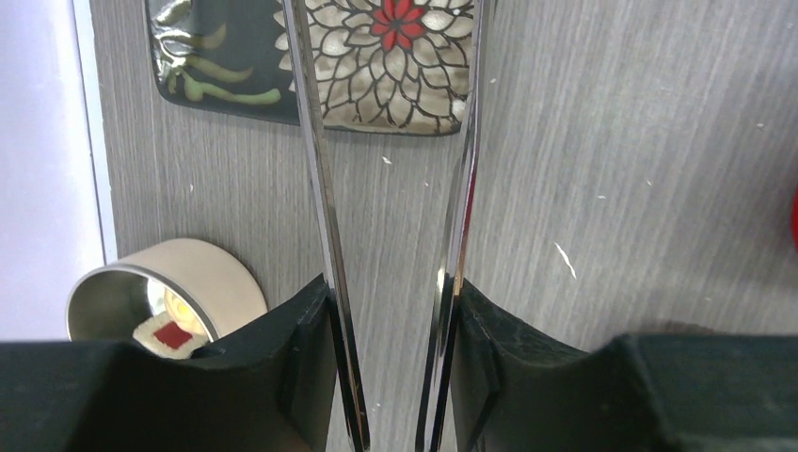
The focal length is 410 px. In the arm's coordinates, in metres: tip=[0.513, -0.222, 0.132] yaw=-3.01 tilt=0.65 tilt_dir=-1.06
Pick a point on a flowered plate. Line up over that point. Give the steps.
Flowered plate: pixel (391, 44)
Spot straight below the gripper: (442, 210)
Offset right in the picture: about -0.028 m
Offset up in the picture: about 0.094 m
Picture right, in the arm's axes = (cos(yaw), sin(yaw)) = (cos(-3.01), sin(-3.01)) = (-0.991, -0.131)
Picture up, in the arm's axes = (-sin(yaw), cos(yaw)) = (0.131, -0.991)
Move = offset right * picture right + offset up * picture up = -0.028 * (-0.991, -0.131) + 0.094 * (0.131, -0.991) = (0.040, -0.089) m
New position = tip + move = (0.513, -0.222) + (0.040, -0.089) = (0.553, -0.311) m
Length of the move = sqrt(0.040^2 + (-0.089)^2) = 0.098 m
Lined up already (within 0.02 m)? 0.098 >= 0.02, so no
